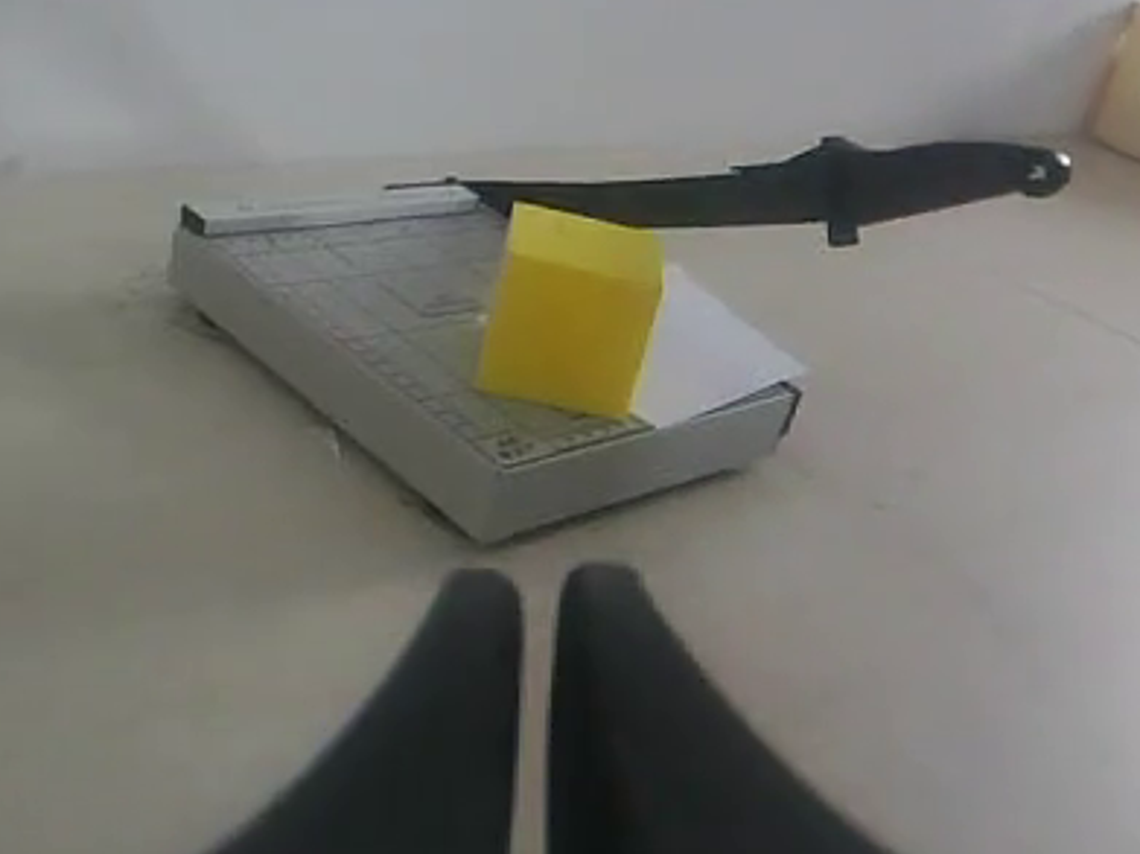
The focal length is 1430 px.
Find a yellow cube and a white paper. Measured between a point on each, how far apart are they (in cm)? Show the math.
Yellow cube: at (567, 310), depth ≈ 53.5 cm
White paper: at (721, 342), depth ≈ 63.9 cm
Gap across the image ≈ 7.1 cm
Depth gap = 63.9 - 53.5 = 10.4 cm
Distance = √(gap across the image² + depth gap²) = √(7.1² + 10.4²) = 12.6 cm
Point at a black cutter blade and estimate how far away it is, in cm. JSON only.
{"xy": [794, 187], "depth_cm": 60.6}
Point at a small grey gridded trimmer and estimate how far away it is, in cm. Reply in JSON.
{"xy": [357, 301], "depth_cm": 59.7}
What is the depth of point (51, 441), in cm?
50.8
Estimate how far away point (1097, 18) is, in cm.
134.2
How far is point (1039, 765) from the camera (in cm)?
47.0
